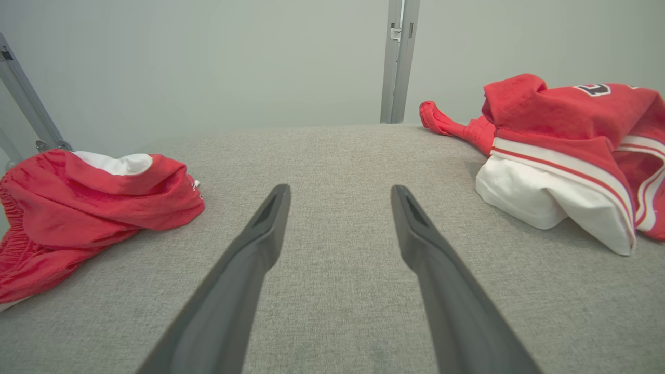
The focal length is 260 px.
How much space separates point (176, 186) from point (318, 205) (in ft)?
0.433

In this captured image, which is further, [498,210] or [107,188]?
[498,210]

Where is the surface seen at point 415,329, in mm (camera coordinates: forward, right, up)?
(167, 57, -101)

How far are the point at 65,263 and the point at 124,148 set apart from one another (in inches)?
29.25

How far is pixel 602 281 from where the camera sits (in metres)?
0.184

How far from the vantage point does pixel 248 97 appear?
0.698 metres

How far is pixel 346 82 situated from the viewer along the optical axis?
27.21 inches

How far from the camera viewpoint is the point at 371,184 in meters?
0.285

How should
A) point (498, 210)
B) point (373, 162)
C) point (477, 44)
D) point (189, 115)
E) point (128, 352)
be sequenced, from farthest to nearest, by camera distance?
point (189, 115) > point (477, 44) > point (373, 162) > point (498, 210) > point (128, 352)

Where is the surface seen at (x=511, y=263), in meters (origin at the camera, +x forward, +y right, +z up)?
(0.200, 0.145, -0.069)

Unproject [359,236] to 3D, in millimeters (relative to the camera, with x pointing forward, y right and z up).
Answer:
(227, 25, -52)

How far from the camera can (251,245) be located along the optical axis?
7.4 cm

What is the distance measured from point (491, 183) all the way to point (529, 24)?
0.654 meters

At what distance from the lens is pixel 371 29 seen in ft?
2.034

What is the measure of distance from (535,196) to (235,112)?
2.328ft

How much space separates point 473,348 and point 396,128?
40.7 centimetres

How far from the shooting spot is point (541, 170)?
0.711 feet

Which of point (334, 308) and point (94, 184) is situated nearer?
point (334, 308)

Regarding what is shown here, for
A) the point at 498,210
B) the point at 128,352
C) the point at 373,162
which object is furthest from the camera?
the point at 373,162

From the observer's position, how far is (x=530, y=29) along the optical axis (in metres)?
0.631

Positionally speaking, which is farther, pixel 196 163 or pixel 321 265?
pixel 196 163

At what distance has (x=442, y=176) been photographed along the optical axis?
0.294 meters

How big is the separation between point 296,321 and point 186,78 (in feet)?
2.324
